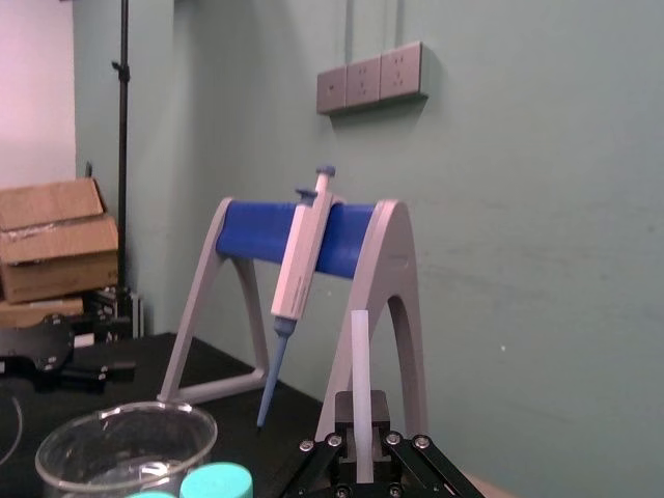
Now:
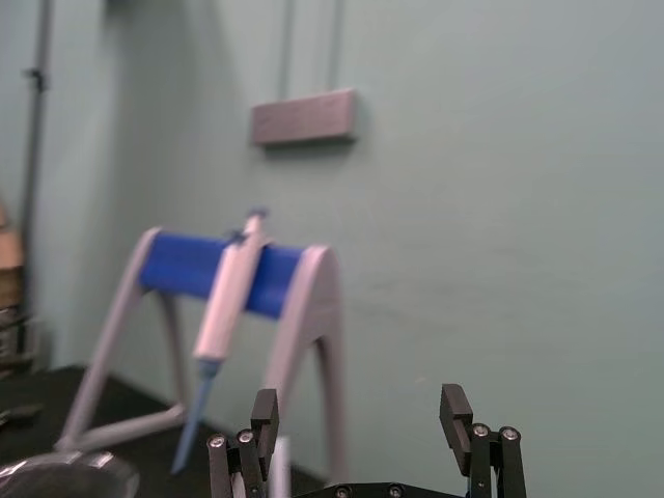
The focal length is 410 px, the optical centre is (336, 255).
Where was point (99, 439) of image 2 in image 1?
[190, 396]
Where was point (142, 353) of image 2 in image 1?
[226, 323]
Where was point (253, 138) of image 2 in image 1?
[320, 107]
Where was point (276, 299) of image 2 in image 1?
[348, 257]
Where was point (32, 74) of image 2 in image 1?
[116, 66]
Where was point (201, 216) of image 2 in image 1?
[273, 190]
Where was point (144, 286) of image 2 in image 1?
[221, 254]
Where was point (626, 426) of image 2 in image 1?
out of view
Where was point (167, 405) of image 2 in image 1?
[250, 369]
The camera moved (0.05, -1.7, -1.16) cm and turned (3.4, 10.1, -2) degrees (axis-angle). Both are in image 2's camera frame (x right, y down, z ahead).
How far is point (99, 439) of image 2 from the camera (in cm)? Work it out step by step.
In image 1: (190, 396)
Lens distortion: small
Corrected for the turn = (190, 396) rotated by (-3.4, -10.1, 2) degrees = (91, 430)
Disparity in y = 430 − 439 = -9 px, too small to triangulate
Depth by eye ≈ 48.7 cm
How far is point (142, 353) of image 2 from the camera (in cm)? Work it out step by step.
In image 1: (226, 323)
Lens distortion: small
Corrected for the turn = (226, 323) rotated by (-3.4, -10.1, 2) degrees = (139, 348)
Disparity in y = 348 − 353 = -5 px, too small to triangulate
Depth by eye ≈ 117.0 cm
